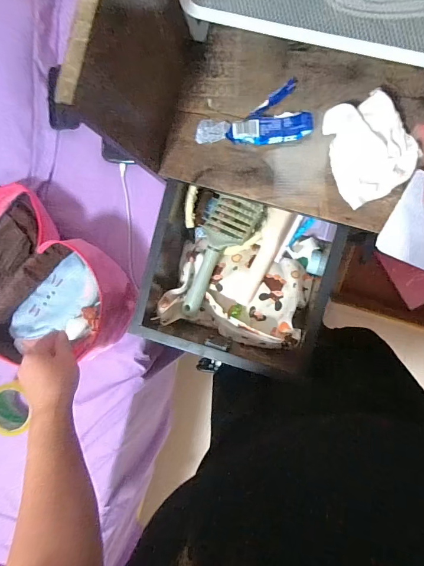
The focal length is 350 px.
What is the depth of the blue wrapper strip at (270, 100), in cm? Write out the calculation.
Opposite edges: (248, 119), (297, 80)
True span ≈ 7.5 cm
Apparent span = √((297 - 248)² + (119 - 80)²) = 63 px
Depth = focal length · true span / apparent span = 350 · 7.5 / 63 = 41.7 cm
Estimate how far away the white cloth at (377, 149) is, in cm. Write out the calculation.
Opposite edges: (344, 102), (386, 196)
True span ≈ 11.7 cm
Apparent span = √((386 - 344)² + (196 - 102)²) = 103 px
Depth = focal length · true span / apparent span = 350 · 11.7 / 103 = 39.8 cm
